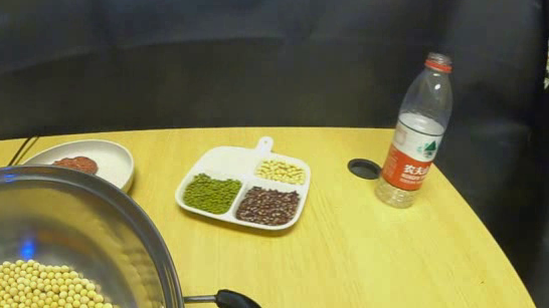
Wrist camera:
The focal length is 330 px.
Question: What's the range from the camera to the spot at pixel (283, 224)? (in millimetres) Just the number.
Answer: 359

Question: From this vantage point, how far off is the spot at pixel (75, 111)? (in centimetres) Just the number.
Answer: 52.9

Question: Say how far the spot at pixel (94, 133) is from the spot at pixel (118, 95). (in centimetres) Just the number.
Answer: 9.9

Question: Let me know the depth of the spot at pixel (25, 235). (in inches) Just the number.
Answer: 7.4

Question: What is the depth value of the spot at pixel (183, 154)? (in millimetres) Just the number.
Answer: 504

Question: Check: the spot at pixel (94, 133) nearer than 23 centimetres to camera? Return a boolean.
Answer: false

